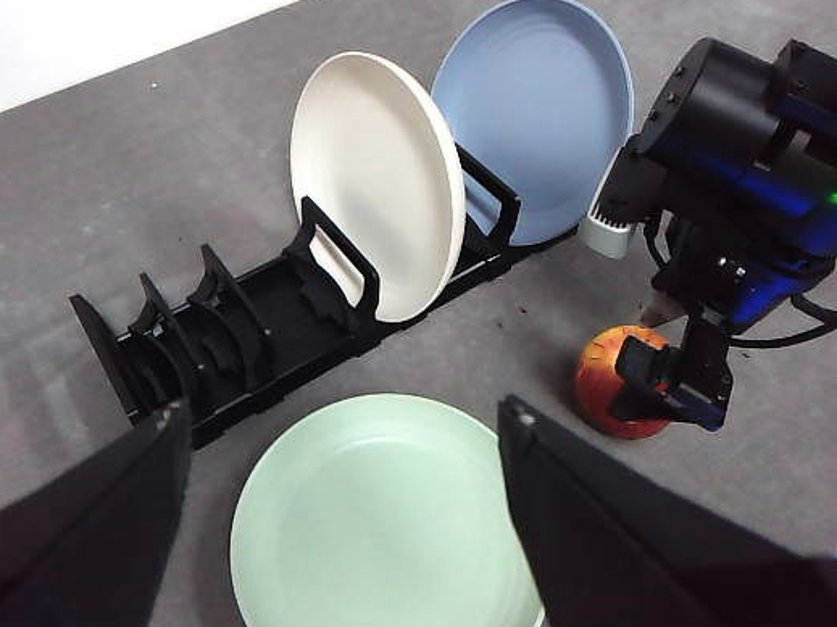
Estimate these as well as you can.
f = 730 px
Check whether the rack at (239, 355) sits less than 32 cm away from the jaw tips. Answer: no
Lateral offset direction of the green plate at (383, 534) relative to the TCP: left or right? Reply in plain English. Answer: To line up with the green plate at (383, 534), the gripper must shift right.
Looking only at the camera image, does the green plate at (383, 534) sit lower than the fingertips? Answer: Yes.
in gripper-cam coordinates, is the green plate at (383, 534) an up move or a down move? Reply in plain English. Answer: To face the green plate at (383, 534) head-on, the arm should shift in its camera frame down.
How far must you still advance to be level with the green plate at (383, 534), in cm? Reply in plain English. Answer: Along where the gripper points, the separation between its tips and the green plate at (383, 534) is 27.7 cm.
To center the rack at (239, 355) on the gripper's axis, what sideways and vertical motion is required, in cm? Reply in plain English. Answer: The alignment correction needed for the rack at (239, 355) in the end effector's frame is 8.1 cm to the left and 17.9 cm down.
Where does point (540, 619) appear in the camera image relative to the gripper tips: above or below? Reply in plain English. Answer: Point (540, 619) appears below the gripper tips in the camera image.
